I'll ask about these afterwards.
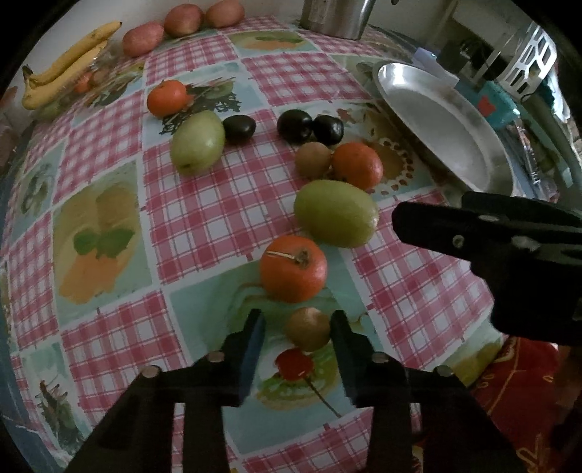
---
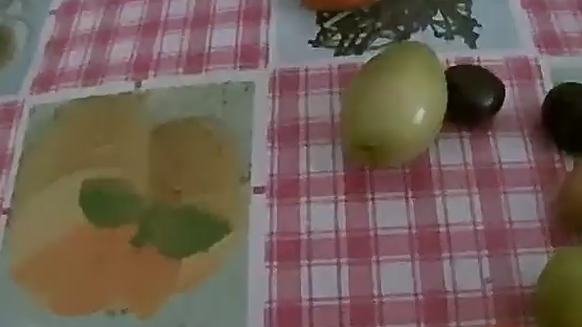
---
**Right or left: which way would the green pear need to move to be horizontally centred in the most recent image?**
Left.

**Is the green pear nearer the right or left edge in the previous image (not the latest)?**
Left.

